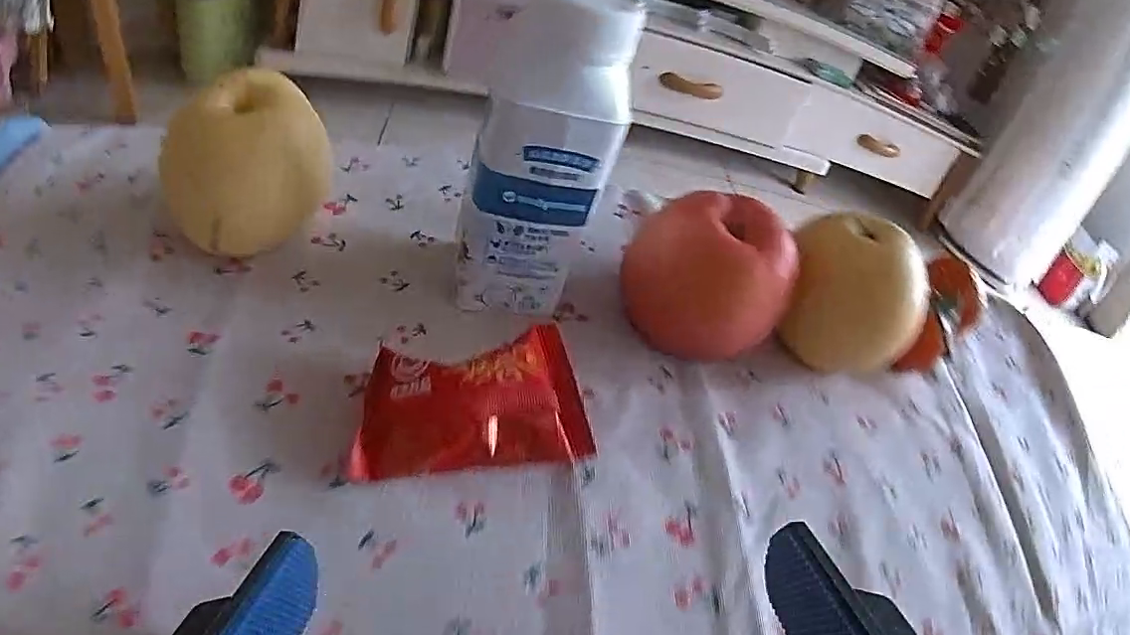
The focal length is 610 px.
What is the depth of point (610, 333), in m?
0.27
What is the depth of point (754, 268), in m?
0.23
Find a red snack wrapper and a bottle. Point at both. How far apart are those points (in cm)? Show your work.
Red snack wrapper: pixel (507, 404), depth ≈ 20.1 cm
Bottle: pixel (557, 121), depth ≈ 19.2 cm
Gap in the image plane ≈ 9.6 cm
Depth gap = 20.1 − 19.2 = 0.9 cm
Straight-line distance = √(gap in the image plane² + depth gap²) = √(9.6² + 0.9²) = 9.6 cm
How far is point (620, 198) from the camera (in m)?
0.34
